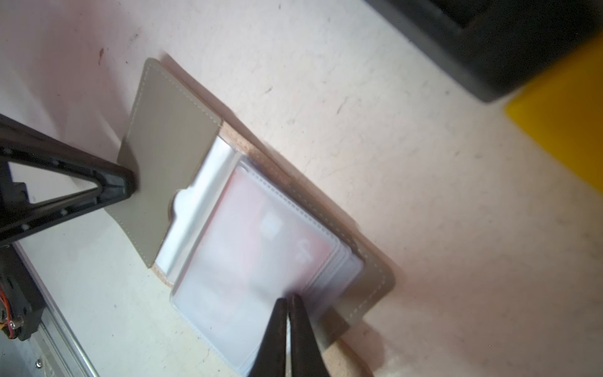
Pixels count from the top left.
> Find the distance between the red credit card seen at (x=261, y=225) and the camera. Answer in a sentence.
The estimated depth of the red credit card seen at (x=261, y=225) from the camera is 93 millimetres.
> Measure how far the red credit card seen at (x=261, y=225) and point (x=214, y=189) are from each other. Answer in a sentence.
The Euclidean distance from the red credit card seen at (x=261, y=225) to point (x=214, y=189) measures 30 millimetres.
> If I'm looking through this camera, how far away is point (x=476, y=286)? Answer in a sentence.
Point (x=476, y=286) has a depth from the camera of 76 millimetres.
